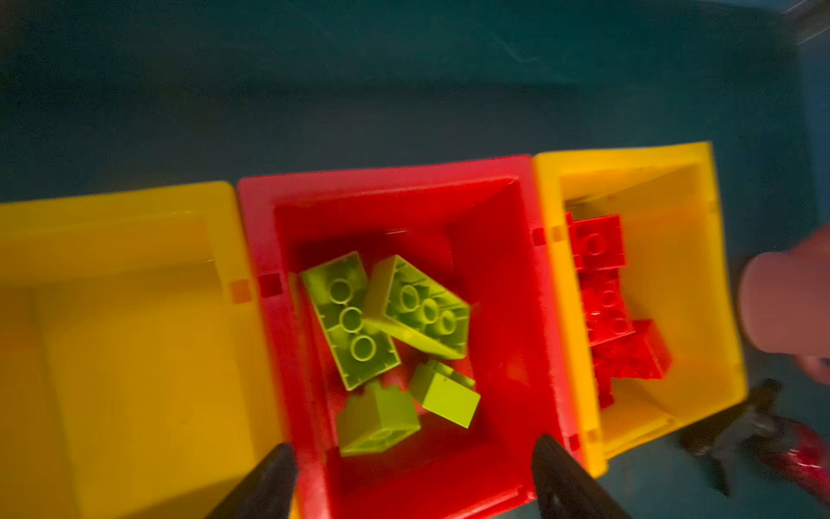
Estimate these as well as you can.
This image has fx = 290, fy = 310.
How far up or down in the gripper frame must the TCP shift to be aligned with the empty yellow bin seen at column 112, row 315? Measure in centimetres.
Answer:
0.4 centimeters up
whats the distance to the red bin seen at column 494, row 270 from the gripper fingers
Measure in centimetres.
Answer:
9.5 centimeters
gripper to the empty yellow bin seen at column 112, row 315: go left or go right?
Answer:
Left
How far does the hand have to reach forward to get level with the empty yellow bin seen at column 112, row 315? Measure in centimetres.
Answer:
6.6 centimeters
